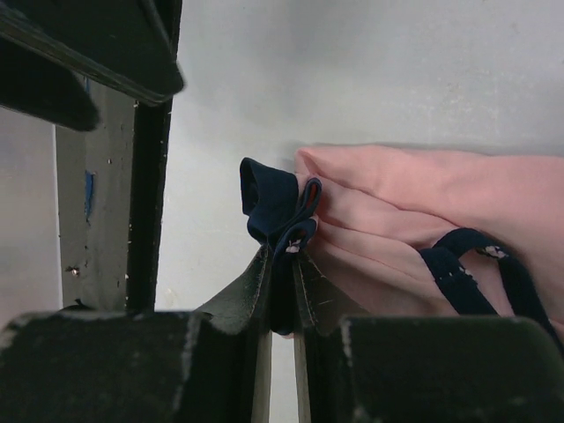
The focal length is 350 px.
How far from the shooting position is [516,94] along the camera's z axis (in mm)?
101

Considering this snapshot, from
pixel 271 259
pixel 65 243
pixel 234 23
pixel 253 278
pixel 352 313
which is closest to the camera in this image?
pixel 352 313

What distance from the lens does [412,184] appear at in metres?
0.114

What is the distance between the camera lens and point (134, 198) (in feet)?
0.808

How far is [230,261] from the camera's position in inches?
7.59

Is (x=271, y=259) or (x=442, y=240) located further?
(x=271, y=259)

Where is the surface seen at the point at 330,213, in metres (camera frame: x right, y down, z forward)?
(0.017, 0.000, 0.132)

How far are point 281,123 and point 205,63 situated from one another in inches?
2.33

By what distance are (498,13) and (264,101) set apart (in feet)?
0.306

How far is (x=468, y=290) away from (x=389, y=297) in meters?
0.029

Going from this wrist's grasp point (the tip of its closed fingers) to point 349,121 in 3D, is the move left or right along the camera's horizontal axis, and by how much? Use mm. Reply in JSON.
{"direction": "right", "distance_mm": 26}

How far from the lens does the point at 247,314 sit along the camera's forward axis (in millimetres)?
78

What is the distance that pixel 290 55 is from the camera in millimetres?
146

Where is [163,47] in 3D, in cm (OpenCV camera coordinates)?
(-3.5, -4.7, 9.6)

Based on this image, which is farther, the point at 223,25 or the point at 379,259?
the point at 223,25

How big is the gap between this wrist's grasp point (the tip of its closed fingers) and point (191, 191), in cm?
8.2

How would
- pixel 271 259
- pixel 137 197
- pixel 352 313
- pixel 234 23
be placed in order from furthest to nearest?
pixel 137 197 > pixel 234 23 > pixel 271 259 > pixel 352 313

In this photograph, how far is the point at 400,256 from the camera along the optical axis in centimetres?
11.2

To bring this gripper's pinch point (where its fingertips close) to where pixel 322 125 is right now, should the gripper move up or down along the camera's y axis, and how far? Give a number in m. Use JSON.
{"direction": "up", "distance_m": 0.053}

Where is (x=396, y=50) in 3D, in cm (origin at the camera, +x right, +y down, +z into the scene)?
(3.8, -5.7, 11.9)

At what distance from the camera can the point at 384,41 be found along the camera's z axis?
121 millimetres

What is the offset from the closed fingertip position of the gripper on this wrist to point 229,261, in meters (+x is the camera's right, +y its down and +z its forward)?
(-0.030, 0.010, 0.044)

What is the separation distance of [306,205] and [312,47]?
65mm

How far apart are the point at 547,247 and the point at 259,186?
0.092m

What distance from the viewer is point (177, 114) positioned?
19.9 cm

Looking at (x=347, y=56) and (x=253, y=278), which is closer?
(x=253, y=278)

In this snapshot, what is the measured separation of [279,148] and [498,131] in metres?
0.087
